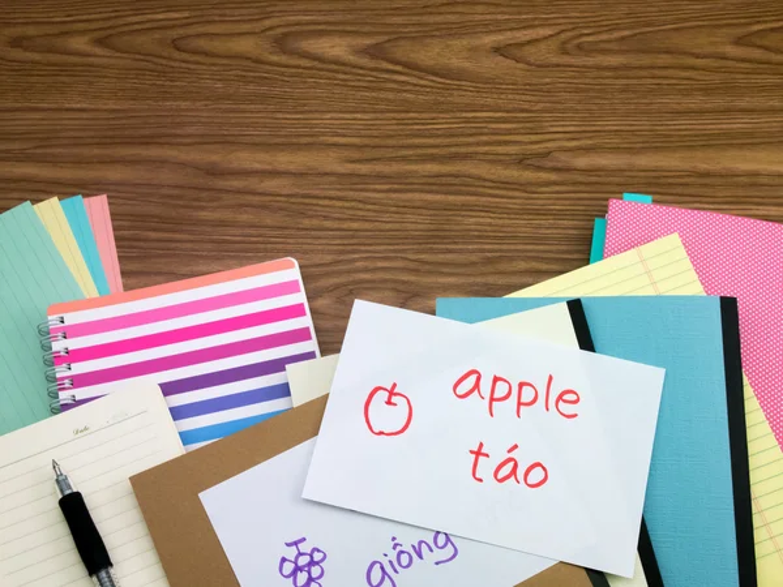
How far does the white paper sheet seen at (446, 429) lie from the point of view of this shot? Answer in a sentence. In camera coordinates, the white paper sheet seen at (446, 429) has a depth of 67.7 centimetres.
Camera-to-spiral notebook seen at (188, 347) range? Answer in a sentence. The spiral notebook seen at (188, 347) has a depth from the camera of 70.5 centimetres.
